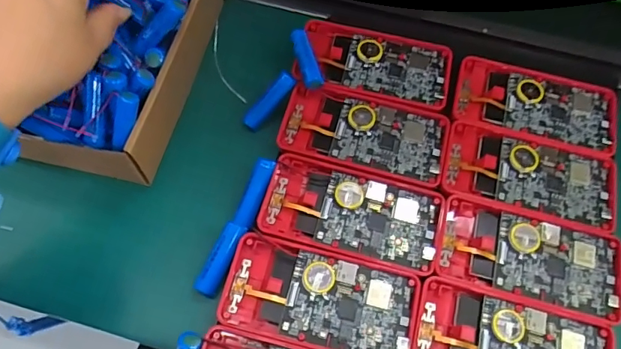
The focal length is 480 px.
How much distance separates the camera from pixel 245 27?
453 mm

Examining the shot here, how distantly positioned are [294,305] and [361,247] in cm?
5.9

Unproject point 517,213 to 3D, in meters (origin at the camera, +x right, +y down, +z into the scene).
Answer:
(0.146, 0.027, 0.337)

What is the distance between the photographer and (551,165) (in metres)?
0.355

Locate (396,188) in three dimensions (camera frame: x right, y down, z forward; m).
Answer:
(0.062, 0.010, 0.344)

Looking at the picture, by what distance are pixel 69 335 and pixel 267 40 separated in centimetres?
62.3

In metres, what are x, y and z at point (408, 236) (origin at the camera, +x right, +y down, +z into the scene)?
(0.068, 0.043, 0.331)

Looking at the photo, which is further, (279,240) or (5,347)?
(5,347)

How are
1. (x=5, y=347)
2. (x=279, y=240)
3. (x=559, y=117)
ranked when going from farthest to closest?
1. (x=5, y=347)
2. (x=559, y=117)
3. (x=279, y=240)

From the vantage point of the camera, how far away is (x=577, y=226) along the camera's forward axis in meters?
0.335

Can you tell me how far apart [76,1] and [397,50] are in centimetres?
24.0

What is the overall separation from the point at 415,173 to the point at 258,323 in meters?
0.154

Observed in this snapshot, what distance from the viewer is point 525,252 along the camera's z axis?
1.069 feet

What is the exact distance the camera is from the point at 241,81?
18.19 inches

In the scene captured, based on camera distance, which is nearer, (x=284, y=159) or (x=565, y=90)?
(x=284, y=159)

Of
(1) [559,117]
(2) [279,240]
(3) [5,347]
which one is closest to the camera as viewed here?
(2) [279,240]

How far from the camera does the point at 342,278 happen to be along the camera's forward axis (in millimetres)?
316

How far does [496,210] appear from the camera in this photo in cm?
34.0

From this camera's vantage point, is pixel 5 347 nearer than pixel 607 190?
No

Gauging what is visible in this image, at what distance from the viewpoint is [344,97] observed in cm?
37.3

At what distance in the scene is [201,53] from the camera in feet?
1.302

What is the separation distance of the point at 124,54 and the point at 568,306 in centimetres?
34.5

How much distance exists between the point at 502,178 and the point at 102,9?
0.296 metres
